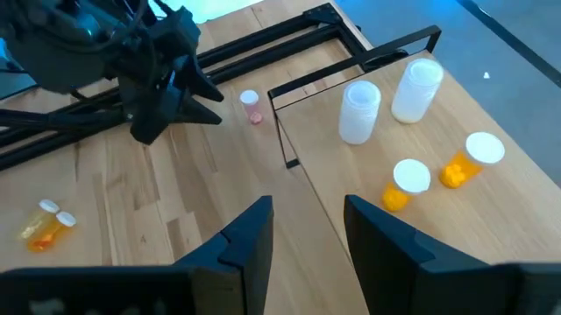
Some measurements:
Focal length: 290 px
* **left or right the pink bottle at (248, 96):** left
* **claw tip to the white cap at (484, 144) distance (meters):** 0.174
